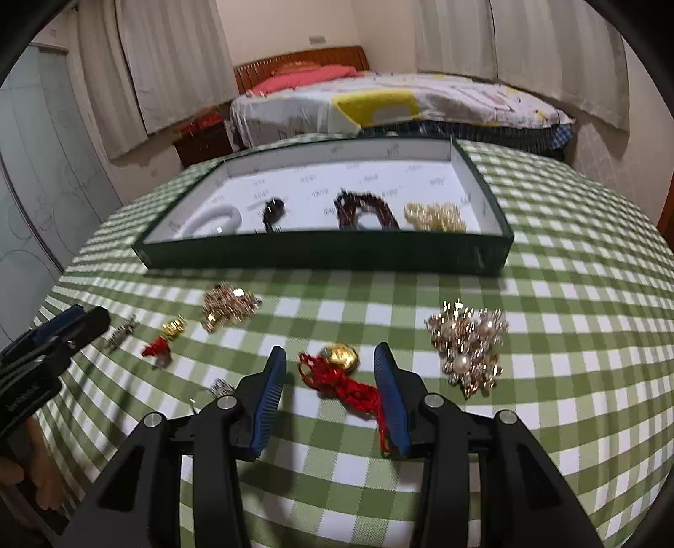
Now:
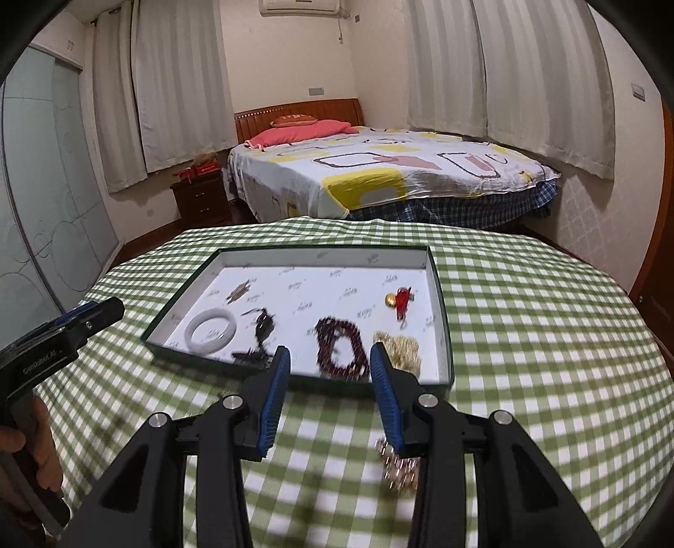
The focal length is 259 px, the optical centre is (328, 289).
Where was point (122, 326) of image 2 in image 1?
[118, 254]
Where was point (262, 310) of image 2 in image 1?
[272, 198]
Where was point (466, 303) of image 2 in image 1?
[500, 191]
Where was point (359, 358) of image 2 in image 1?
[389, 225]
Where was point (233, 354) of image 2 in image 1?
hidden
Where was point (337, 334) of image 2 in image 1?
[360, 211]
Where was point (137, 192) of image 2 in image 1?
[139, 155]
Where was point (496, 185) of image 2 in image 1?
[510, 118]
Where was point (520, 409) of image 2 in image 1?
[582, 295]
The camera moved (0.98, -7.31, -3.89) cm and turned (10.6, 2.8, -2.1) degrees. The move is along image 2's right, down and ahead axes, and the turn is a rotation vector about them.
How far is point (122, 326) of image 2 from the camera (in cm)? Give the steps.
Same point in image 1: (118, 254)
Lens distortion: too large to triangulate
Depth by eye ≈ 31.9 cm
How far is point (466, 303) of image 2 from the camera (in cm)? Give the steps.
Same point in image 1: (500, 191)
Lens distortion: too large to triangulate
Depth by eye ≈ 28.1 cm
